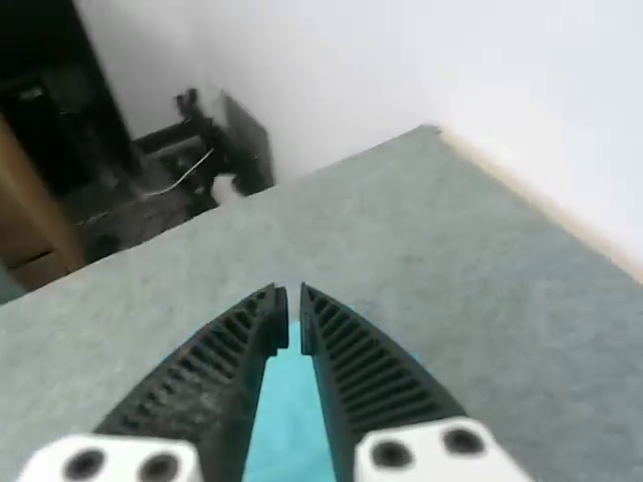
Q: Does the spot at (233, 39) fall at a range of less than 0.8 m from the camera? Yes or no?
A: No.
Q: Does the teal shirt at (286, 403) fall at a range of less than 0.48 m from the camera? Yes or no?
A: Yes.
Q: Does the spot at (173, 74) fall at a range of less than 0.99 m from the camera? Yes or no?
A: No.
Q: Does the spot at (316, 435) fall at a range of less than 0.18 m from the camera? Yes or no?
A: No.
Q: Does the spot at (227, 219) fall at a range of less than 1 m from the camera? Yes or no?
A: Yes.
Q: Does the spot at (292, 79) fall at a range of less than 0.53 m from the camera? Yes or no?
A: No.
